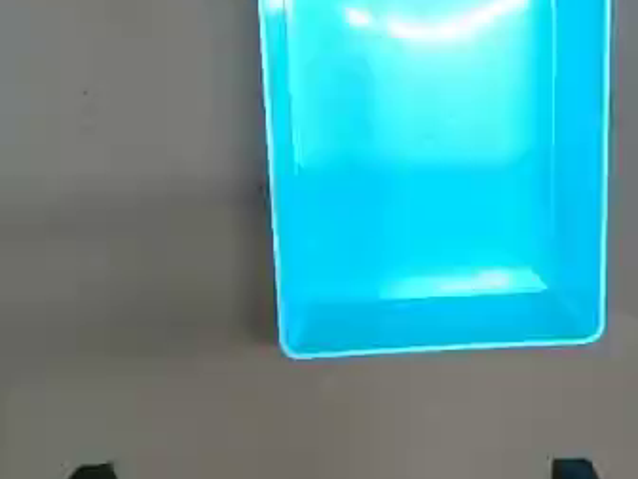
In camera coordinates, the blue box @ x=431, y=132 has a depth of 60.7 centimeters.
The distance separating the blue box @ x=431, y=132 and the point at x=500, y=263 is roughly 12.9 centimeters.
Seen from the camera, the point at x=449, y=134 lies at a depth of 60.7 centimeters.
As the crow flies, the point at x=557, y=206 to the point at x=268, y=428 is 32.1 centimeters.
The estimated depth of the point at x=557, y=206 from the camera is 61.2 centimeters.
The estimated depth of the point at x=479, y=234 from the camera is 62.5 centimeters.
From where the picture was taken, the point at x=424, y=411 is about 66.2 centimeters away.
